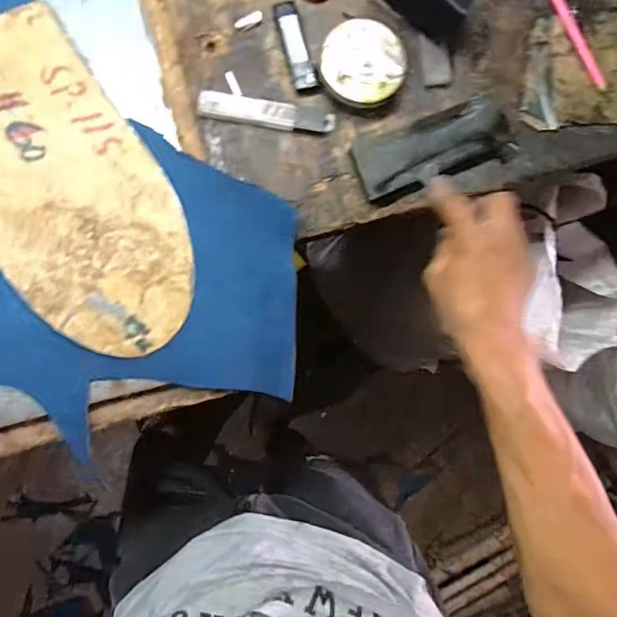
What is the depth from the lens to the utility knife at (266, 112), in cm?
45.6
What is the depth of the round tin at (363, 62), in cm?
45.8
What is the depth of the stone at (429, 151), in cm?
47.5
